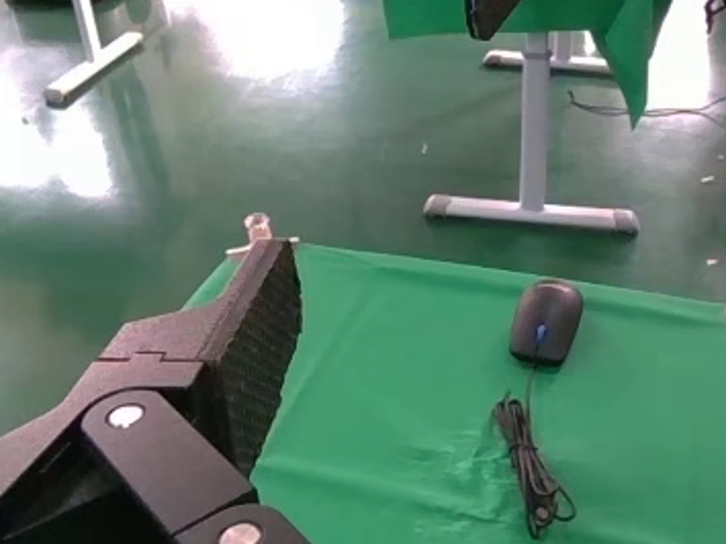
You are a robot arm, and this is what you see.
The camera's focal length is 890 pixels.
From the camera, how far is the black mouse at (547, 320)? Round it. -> Roughly 0.8 m
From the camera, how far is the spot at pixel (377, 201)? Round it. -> Roughly 2.2 m
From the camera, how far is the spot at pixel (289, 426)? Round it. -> Roughly 0.8 m
